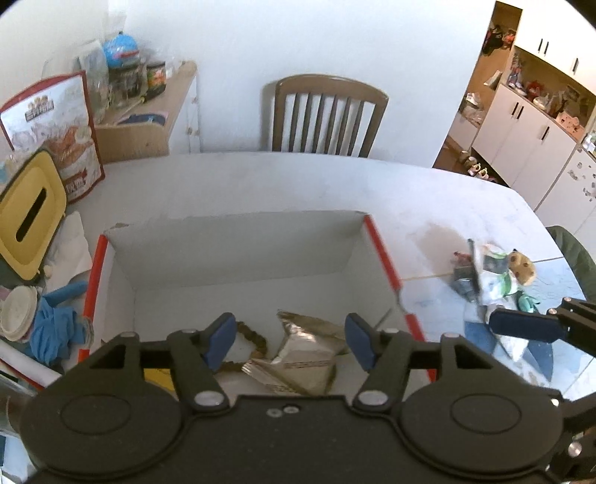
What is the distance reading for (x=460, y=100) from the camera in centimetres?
108.5

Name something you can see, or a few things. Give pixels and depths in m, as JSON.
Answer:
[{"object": "red-edged cardboard box", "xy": [241, 267], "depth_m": 0.314}]

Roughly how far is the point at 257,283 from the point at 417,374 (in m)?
0.21

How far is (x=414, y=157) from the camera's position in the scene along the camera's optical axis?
1365 millimetres

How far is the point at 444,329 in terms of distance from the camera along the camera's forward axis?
331 millimetres

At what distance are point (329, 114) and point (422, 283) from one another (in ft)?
2.92

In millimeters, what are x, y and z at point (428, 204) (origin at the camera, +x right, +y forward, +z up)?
(268, 498, 99)

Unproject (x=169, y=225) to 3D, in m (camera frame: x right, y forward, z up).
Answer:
(-0.117, 0.244, 0.027)

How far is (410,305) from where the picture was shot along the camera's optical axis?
1.144 feet

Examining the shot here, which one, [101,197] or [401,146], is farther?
[401,146]

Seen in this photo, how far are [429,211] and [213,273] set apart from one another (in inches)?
16.04

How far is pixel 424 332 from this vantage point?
0.33 m

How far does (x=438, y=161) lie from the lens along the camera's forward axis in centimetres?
224.4

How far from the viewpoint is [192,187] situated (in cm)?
43.5

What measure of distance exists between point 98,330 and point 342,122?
1120 millimetres

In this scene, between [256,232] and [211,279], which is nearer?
[256,232]

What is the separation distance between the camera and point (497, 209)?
55.0 cm

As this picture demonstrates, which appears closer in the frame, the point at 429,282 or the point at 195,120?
the point at 429,282
